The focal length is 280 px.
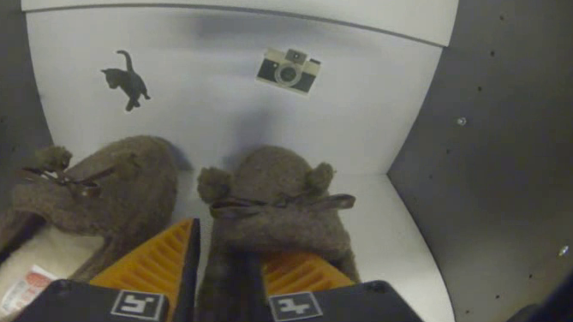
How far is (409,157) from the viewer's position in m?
0.241

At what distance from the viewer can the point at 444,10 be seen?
0.513ft

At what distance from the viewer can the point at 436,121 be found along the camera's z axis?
0.205 m

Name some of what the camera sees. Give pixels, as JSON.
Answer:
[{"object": "back panel", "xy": [213, 92]}, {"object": "cat", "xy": [126, 79]}, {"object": "white floor", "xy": [403, 247]}]

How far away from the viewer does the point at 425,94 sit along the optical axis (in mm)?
214
